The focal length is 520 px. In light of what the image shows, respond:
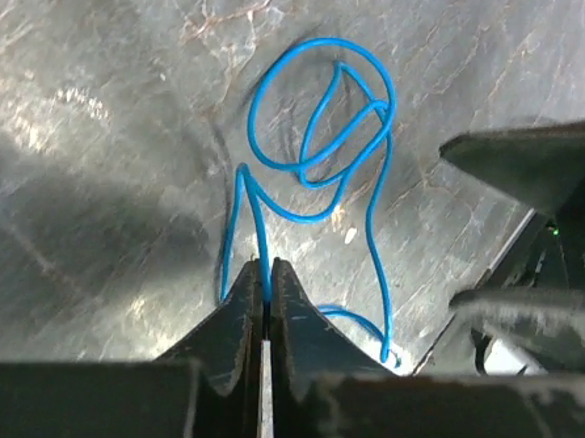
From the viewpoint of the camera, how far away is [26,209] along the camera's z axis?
102 mm

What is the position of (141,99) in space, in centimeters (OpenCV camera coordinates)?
(-3.4, -2.7, 11.3)

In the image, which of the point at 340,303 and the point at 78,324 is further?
the point at 340,303

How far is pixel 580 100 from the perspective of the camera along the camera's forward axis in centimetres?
40.4

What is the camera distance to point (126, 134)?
4.48 inches

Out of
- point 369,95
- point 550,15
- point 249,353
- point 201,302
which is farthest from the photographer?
point 550,15

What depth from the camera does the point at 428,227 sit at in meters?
0.26

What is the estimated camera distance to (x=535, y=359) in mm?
186

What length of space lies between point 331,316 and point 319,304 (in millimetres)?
13

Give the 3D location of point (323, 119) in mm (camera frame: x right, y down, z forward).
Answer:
(10, -32, 166)

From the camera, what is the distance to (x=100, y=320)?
0.13 metres

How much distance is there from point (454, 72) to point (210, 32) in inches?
5.46

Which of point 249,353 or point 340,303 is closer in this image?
point 249,353

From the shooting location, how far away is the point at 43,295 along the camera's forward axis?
112mm

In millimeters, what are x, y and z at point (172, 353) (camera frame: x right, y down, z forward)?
(-20, 22, 84)

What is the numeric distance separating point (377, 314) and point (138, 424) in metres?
0.23

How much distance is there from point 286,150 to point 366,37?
0.05 meters

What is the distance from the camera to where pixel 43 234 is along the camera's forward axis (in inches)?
4.20

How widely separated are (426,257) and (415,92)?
0.327 ft

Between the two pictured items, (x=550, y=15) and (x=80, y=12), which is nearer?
(x=80, y=12)

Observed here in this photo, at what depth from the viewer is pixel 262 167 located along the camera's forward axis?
152 mm

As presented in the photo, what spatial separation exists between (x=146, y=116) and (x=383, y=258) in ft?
0.48

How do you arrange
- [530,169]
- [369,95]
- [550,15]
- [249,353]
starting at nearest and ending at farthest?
[249,353], [369,95], [530,169], [550,15]
